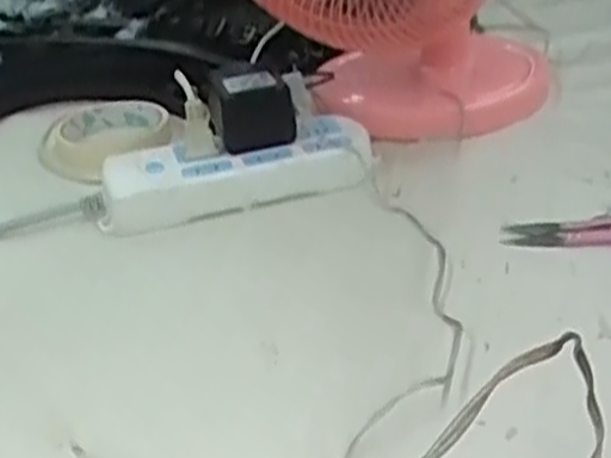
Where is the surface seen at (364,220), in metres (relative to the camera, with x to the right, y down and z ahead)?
(0.039, -0.006, 0.568)

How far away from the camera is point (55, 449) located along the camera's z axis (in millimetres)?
396

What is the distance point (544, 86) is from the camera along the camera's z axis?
778 mm

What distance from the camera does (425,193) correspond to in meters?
0.58

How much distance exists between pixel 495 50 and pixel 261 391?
428 millimetres

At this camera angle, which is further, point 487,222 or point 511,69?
point 511,69

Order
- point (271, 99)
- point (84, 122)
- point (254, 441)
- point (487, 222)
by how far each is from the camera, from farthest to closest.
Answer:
1. point (84, 122)
2. point (271, 99)
3. point (487, 222)
4. point (254, 441)

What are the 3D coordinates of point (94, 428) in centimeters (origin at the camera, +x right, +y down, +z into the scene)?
(-9.8, 9.3, 40.9)

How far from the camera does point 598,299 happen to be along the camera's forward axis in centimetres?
45.8

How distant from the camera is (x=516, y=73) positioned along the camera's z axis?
2.529ft

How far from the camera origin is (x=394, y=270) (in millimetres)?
502

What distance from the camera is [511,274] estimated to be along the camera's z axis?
0.49m

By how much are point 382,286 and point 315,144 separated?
0.15 m

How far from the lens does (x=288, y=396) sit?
41.3cm

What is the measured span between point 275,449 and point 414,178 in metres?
0.27

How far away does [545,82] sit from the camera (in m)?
0.77

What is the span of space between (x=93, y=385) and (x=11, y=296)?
0.15 m

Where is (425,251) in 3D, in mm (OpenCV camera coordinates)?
(72, 13, 523)

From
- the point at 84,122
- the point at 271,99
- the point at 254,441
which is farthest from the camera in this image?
the point at 84,122

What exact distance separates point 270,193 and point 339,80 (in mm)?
175

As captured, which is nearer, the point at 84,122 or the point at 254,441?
the point at 254,441

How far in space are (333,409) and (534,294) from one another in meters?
0.14

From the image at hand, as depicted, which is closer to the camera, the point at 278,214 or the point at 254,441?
the point at 254,441
